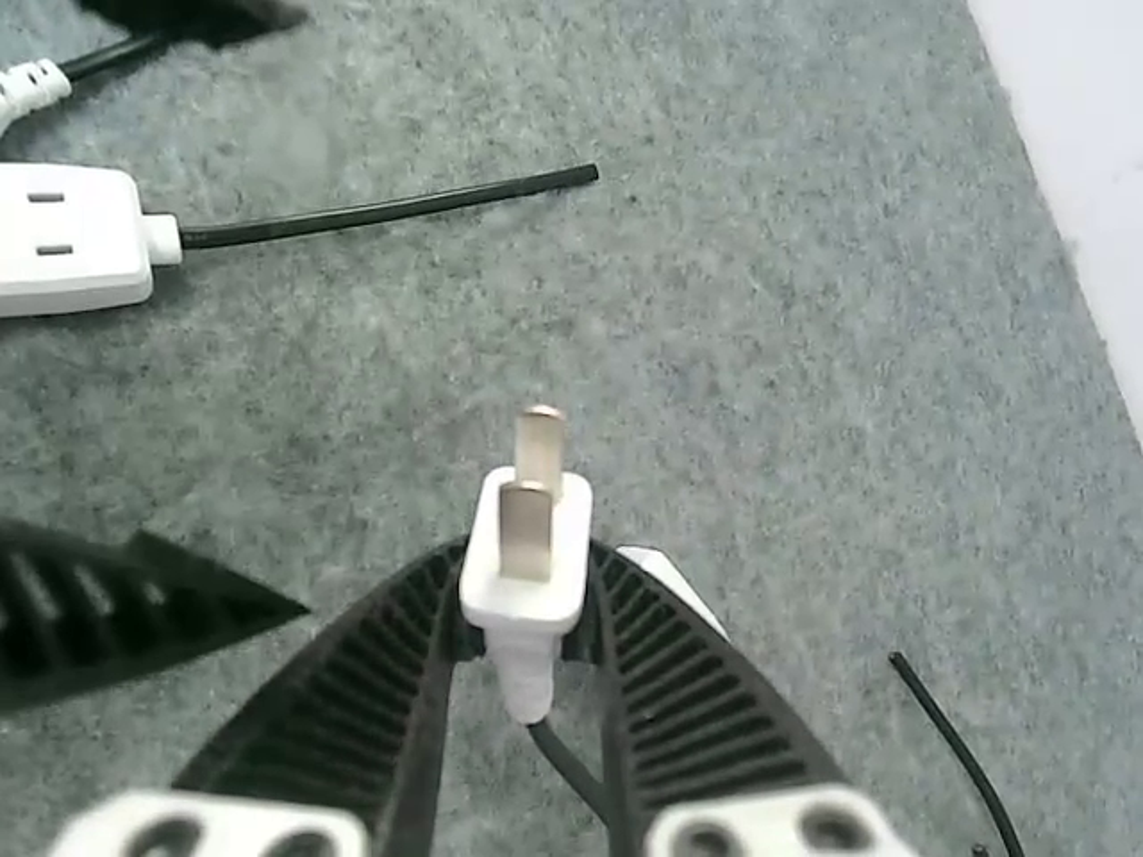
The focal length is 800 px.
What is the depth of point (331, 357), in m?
0.220
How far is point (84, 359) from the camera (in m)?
0.194
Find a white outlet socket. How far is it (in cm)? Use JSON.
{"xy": [63, 234], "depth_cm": 17.9}
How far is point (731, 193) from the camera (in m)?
0.296
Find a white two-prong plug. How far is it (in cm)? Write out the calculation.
Location: (522, 525)
Edges: (467, 551), (586, 575)
Size in pixels = sqrt((586 - 467)**2 + (575 - 551)**2) = 121 px
Actual size ~ 1.7 cm
Depth = focal length * actual size / size in pixels = 800 * 1.7 / 121 = 11.2 cm
